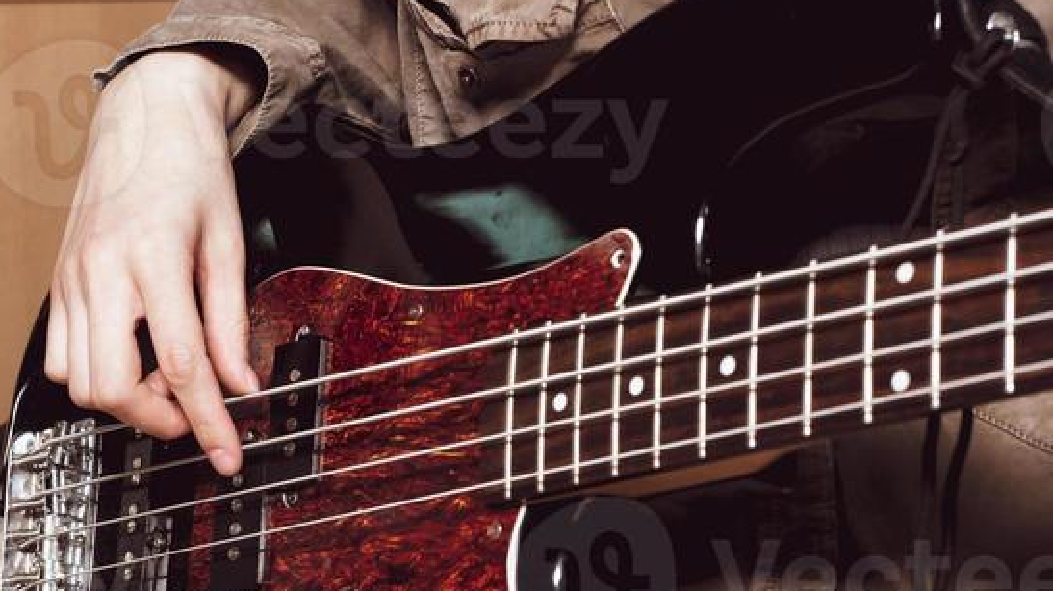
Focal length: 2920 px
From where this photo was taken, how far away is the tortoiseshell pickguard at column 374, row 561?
approximately 116.0 centimeters

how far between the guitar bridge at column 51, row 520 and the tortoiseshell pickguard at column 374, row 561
approximately 19.6 centimeters

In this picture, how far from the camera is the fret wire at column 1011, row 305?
approximately 98.1 centimeters

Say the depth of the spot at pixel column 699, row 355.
approximately 106.5 centimeters

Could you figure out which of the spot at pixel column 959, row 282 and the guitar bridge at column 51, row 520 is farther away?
the guitar bridge at column 51, row 520

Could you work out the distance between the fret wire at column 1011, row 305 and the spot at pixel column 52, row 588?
approximately 47.7 centimeters

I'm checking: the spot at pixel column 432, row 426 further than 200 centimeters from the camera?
no

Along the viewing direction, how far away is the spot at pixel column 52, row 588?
approximately 128.0 centimeters

